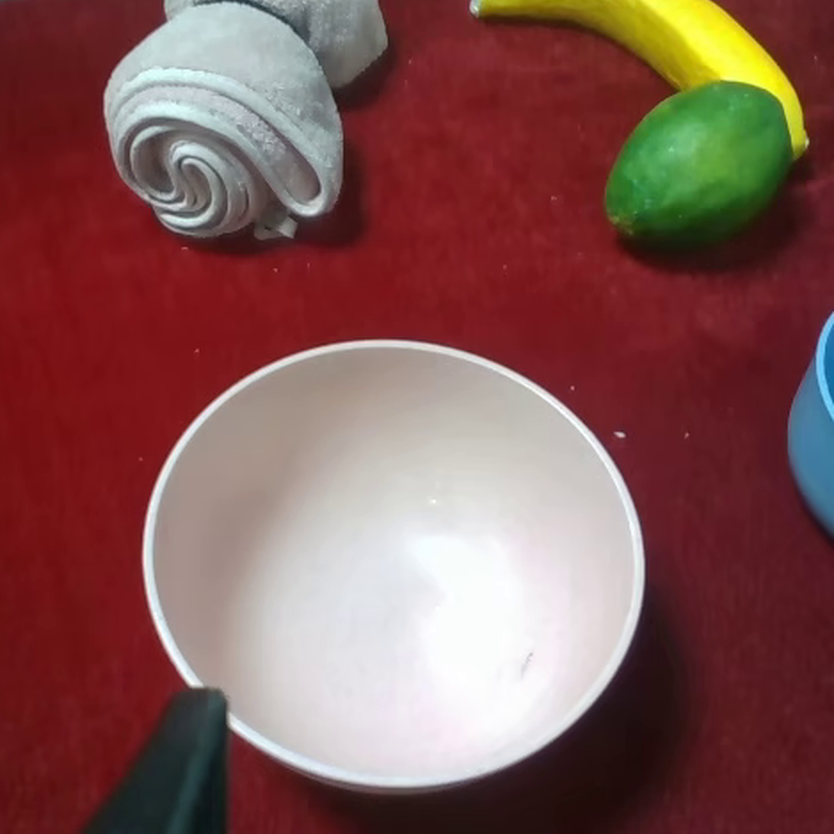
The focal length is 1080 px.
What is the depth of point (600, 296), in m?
0.44
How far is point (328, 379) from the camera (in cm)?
36.0
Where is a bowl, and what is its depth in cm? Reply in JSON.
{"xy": [393, 553], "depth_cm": 37.2}
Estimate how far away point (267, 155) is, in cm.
42.7
